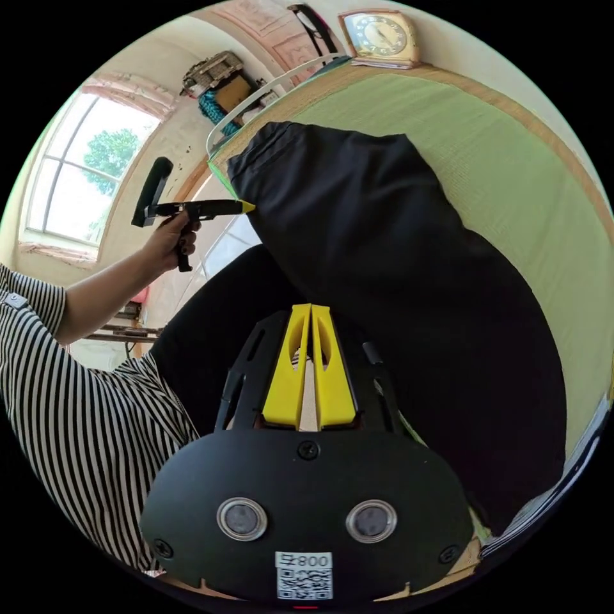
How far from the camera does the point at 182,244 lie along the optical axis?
0.821 ft

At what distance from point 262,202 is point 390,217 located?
25.5 centimetres

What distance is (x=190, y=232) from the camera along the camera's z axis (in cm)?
25.4

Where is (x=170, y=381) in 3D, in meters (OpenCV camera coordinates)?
(-0.246, 0.121, 0.246)

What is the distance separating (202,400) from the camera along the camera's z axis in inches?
9.98

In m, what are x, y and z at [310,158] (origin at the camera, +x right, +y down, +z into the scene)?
(0.001, -0.320, 0.293)

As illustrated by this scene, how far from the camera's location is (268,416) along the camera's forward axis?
5.9 cm

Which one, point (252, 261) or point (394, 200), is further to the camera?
point (252, 261)

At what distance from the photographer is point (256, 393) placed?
66 millimetres

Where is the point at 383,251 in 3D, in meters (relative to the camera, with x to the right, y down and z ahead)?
(0.096, -0.080, 0.216)

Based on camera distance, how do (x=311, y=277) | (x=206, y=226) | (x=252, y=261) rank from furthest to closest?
1. (x=206, y=226)
2. (x=252, y=261)
3. (x=311, y=277)

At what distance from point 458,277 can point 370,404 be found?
0.208 m

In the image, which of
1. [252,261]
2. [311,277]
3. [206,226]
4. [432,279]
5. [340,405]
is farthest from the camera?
[206,226]

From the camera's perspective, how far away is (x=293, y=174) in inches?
11.83

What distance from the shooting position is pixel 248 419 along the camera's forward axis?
0.057 meters

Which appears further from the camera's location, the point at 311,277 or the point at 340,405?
the point at 311,277

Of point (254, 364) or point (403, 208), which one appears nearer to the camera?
point (254, 364)

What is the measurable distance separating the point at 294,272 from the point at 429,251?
18.8cm

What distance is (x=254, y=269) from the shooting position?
33.3 cm

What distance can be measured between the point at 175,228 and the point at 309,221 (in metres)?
0.223

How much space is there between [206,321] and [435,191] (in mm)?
431

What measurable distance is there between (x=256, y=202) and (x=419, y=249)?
12.75 inches

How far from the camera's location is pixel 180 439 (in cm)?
18.9
